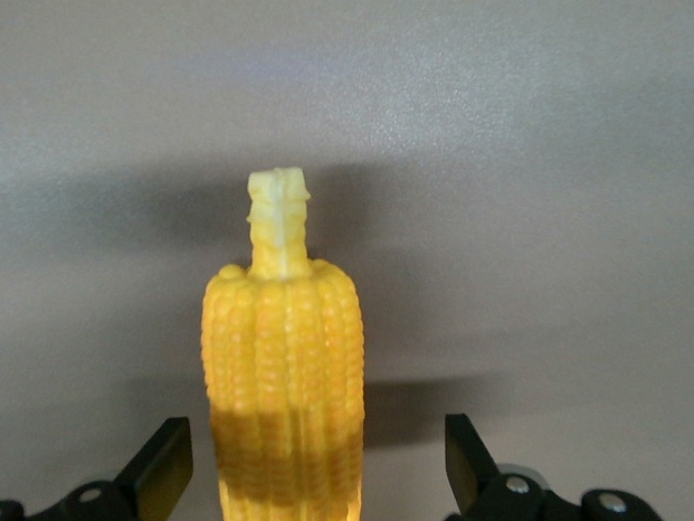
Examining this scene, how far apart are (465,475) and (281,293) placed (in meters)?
0.07

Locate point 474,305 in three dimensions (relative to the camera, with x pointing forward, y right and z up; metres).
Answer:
(0.157, 0.046, -0.016)

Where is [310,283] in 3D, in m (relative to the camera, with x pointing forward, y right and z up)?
(0.127, -0.011, -0.007)

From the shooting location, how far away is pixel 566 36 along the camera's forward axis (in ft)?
0.45

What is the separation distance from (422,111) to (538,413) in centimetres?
12.2

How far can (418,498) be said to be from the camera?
0.576 ft

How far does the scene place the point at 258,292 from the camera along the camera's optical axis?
12.5 cm

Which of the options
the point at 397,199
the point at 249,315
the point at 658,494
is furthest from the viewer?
the point at 658,494

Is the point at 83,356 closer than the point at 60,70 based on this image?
No

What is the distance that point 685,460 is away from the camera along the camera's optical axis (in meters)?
0.17

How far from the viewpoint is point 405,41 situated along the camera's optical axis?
137 millimetres

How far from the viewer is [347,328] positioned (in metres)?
0.13

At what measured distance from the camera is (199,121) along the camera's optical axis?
0.14m

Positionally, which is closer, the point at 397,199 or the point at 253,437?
the point at 253,437

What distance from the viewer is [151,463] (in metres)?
0.12

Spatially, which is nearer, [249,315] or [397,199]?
[249,315]

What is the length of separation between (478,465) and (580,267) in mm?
81

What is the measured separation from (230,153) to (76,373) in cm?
10.3

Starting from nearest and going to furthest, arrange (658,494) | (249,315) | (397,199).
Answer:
(249,315), (397,199), (658,494)

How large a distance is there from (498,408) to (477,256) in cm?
6.2

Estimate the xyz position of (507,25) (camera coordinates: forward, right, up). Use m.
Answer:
(0.136, 0.051, 0.074)

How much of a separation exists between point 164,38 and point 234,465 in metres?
0.13

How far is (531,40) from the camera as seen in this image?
137mm
